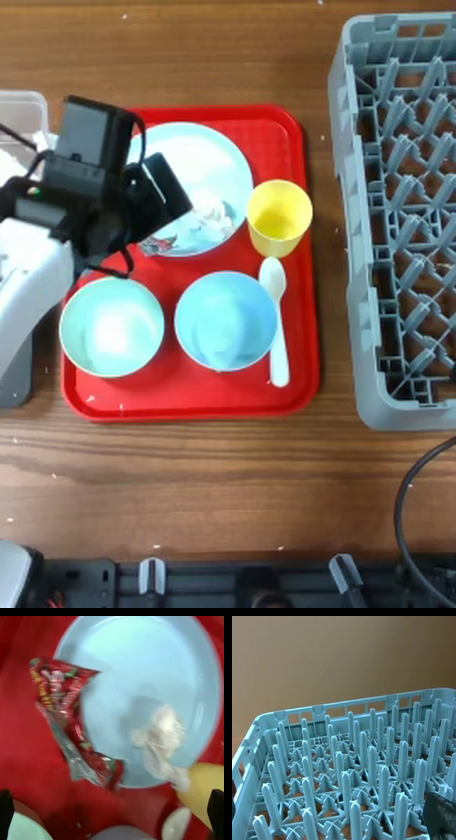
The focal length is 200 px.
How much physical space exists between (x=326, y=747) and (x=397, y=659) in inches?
13.23

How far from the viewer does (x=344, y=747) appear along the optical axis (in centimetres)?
46.8

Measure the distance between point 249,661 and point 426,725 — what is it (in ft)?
1.550

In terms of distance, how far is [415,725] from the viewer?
428mm

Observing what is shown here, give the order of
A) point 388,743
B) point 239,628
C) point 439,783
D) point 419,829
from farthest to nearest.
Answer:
point 239,628 > point 388,743 > point 439,783 > point 419,829

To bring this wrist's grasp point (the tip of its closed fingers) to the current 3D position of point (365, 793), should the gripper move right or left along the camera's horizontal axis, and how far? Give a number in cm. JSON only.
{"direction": "right", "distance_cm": 4.1}

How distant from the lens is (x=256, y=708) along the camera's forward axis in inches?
22.44

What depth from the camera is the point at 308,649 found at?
1.764 feet

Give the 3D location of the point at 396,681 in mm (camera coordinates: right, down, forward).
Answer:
(157, -140, 623)

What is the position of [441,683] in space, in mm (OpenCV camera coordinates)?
(302, -139, 653)

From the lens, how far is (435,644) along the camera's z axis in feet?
1.977

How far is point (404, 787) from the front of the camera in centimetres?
34.0

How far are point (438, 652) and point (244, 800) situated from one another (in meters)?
0.628

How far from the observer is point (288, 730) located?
18.96 inches

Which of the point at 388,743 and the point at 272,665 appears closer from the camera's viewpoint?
the point at 388,743

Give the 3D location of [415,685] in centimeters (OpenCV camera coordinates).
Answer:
(21.7, -13.1, 63.9)

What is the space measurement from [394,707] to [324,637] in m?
0.260

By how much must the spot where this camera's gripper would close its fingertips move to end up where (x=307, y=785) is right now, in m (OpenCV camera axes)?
(-0.046, 0.050, 0.200)

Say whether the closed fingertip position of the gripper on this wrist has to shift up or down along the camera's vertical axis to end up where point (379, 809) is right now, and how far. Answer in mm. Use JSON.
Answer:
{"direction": "down", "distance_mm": 84}

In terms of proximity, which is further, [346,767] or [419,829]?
[346,767]

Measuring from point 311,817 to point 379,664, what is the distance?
0.473 metres

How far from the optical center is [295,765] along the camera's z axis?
0.410 metres

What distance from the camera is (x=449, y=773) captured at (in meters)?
0.336

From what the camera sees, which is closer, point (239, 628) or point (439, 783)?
point (439, 783)

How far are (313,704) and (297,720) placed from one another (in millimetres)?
111

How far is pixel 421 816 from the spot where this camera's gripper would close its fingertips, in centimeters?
24.4

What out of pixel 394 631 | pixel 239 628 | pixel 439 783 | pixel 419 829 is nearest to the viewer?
pixel 419 829
